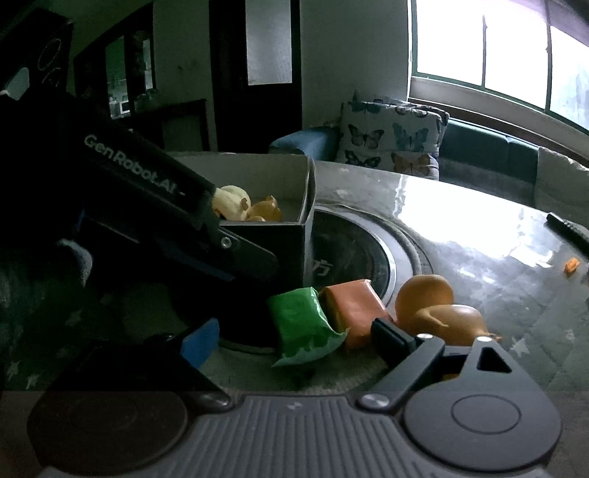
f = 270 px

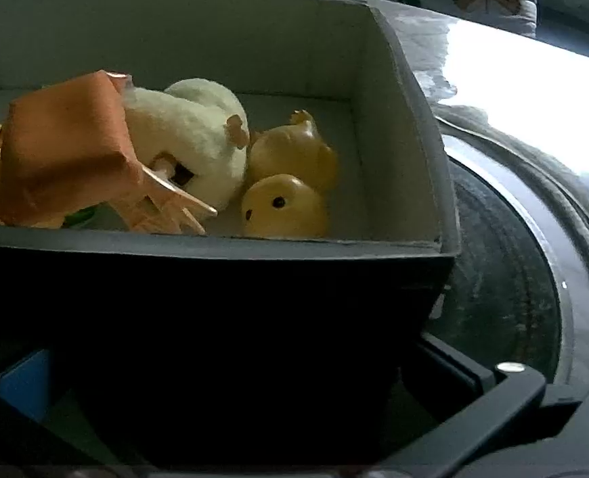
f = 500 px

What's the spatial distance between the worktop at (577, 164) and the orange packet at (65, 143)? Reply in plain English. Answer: Just about 296 mm.
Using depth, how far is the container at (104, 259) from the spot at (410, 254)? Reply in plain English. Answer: Around 85 mm, point to point.
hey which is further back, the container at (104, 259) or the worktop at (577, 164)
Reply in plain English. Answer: That's the worktop.
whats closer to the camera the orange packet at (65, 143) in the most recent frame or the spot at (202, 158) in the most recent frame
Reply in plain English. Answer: That would be the orange packet at (65, 143) in the most recent frame.
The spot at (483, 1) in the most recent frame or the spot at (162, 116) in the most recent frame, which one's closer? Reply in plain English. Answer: It's the spot at (162, 116) in the most recent frame.
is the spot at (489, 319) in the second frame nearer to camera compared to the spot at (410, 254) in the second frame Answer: No.
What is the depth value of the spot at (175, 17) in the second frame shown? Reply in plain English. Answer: That's 268 mm.
